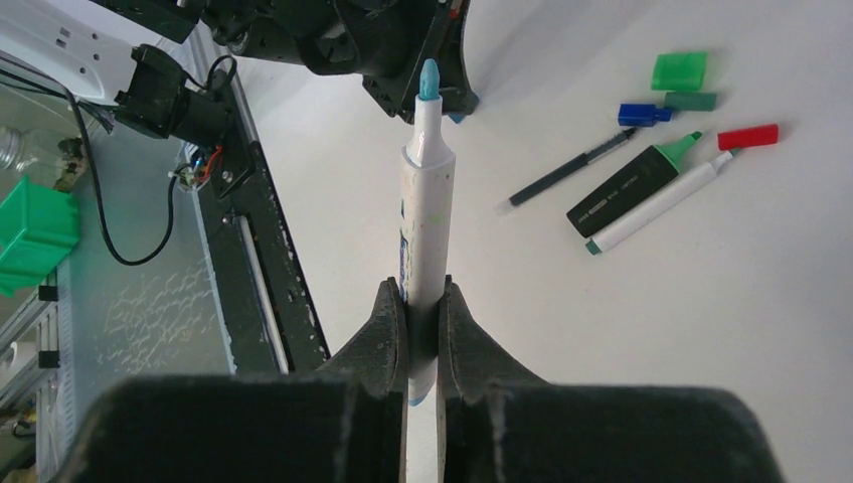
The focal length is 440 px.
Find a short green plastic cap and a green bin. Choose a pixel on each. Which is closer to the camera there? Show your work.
Short green plastic cap: at (679, 67), depth ≈ 29.4 cm
Green bin: at (39, 211), depth ≈ 70.8 cm
Comparison: 29.4 < 70.8
Answer: short green plastic cap
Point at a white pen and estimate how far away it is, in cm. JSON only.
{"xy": [700, 175], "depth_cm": 27.6}
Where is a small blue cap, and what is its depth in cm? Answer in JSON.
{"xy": [638, 115], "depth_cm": 30.1}
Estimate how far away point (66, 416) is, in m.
0.635
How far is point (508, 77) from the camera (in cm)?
37.5
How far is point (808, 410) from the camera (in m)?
0.233
